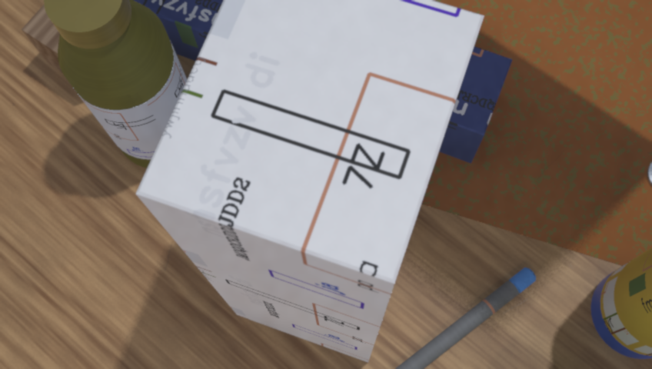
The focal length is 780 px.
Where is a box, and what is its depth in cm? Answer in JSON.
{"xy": [310, 155], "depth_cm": 19.7}
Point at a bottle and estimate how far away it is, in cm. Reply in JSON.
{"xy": [120, 68], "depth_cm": 31.5}
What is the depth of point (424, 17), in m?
0.209
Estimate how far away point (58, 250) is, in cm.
39.8
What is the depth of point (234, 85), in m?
0.204
